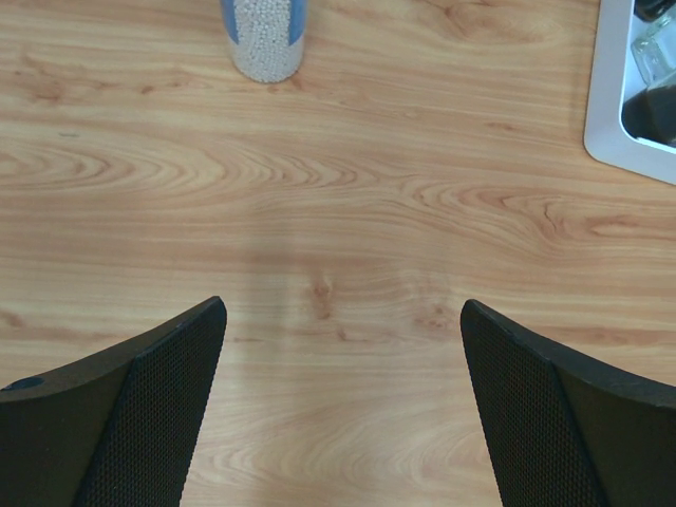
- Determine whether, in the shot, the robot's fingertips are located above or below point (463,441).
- above
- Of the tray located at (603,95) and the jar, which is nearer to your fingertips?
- the jar
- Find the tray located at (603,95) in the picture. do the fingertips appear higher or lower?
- lower
